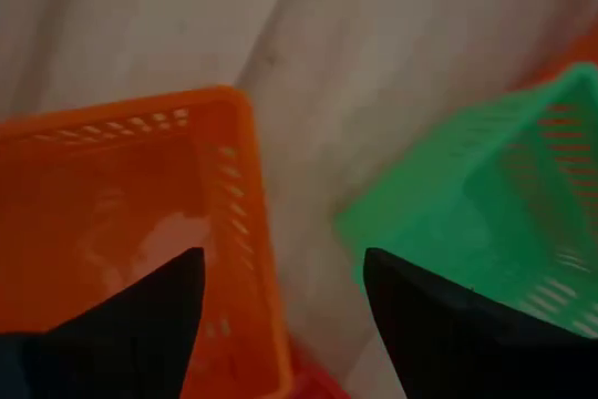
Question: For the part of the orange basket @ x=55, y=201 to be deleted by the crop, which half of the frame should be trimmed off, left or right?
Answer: left

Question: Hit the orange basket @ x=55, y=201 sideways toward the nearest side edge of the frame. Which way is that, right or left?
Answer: left

